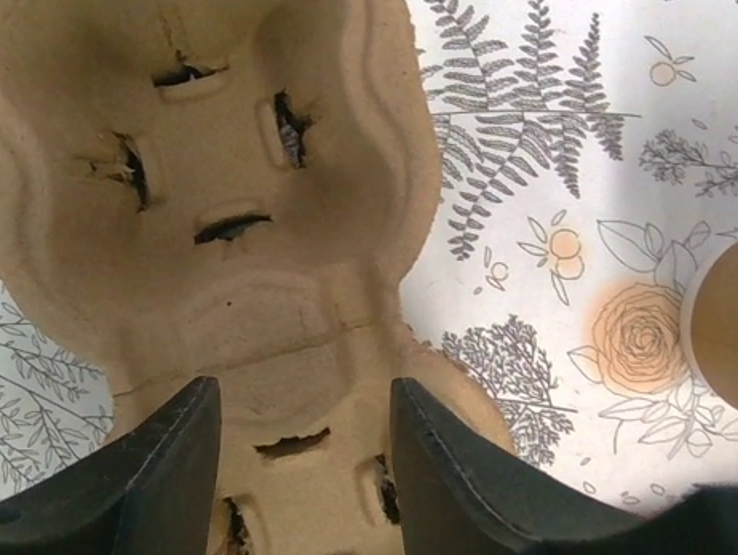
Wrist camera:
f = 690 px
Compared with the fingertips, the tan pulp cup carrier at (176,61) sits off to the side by 1.4 in left.
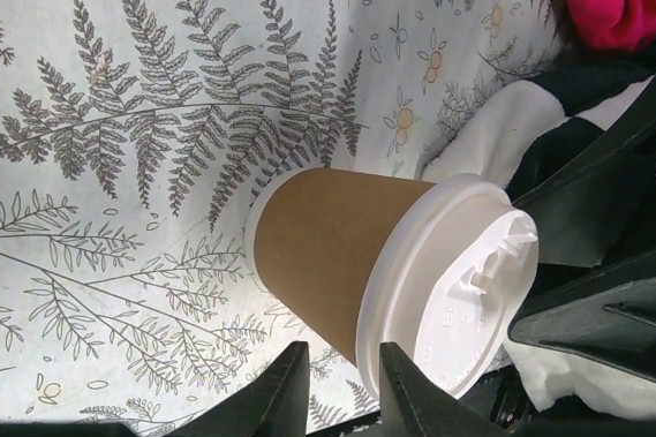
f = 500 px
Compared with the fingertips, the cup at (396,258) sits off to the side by 0.6 in right.
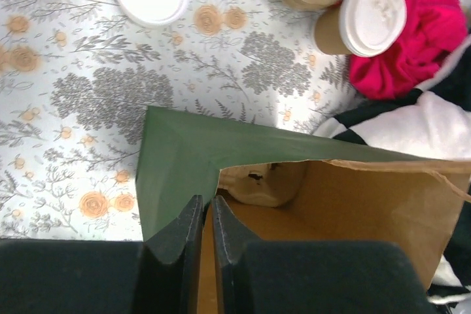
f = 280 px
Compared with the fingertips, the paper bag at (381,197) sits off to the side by 6.9 in right.
